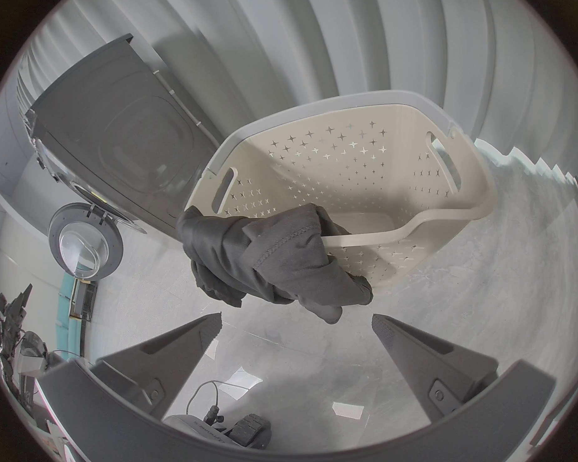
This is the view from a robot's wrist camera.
(1) Depth estimate for point <262, 315>, please. (Unit: inches) Leave out the unit.
Solution: 18.6
(2) What depth would a depth sensor at the camera report for point <167, 316> in inches? Leave out the unit.
Solution: 25.0
(3) What's the camera depth reading for point <401, 246> in inches? Leave out the unit.
Solution: 6.1
(4) Can you see whether point <240, 350> or point <424, 228> is farther from the camera?
Solution: point <240, 350>
(5) How far apart, point to point, are point <262, 315> and point <401, 246> in inches? Leave out the unit.
Solution: 17.9
